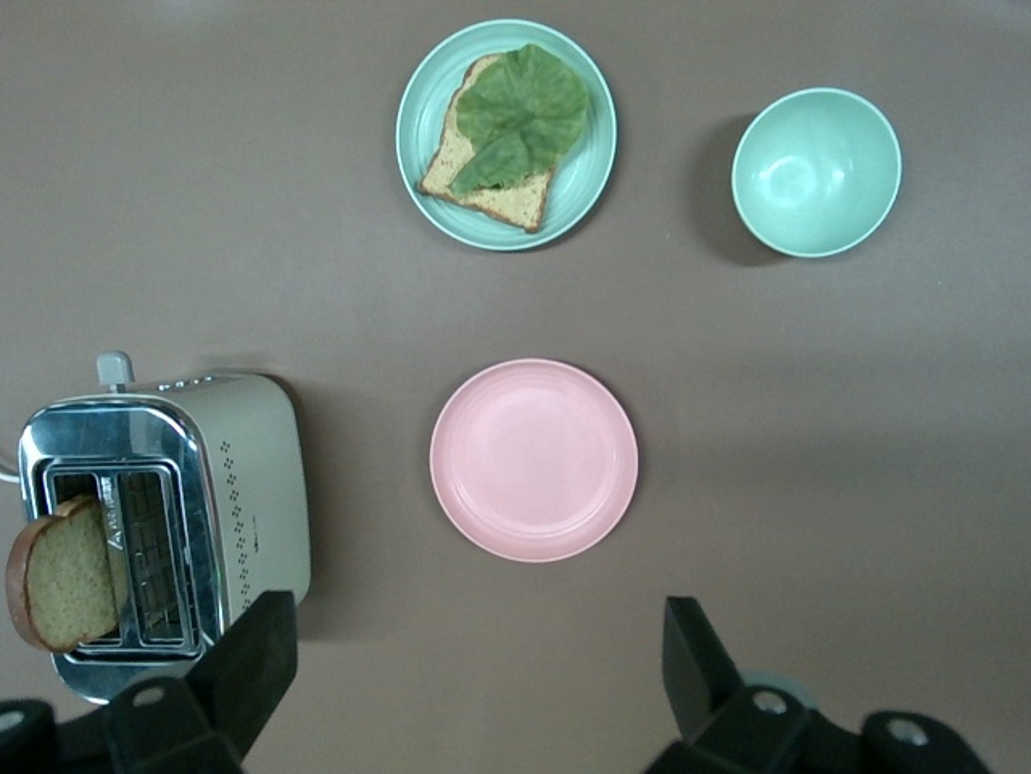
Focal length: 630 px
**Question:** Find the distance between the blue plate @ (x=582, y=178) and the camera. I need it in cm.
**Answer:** 57 centimeters

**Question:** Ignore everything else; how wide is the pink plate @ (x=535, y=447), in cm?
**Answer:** 20 centimeters

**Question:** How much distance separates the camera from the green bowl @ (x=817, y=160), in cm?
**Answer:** 55 centimeters

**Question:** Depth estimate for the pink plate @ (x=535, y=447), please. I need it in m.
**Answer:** 0.62 meters

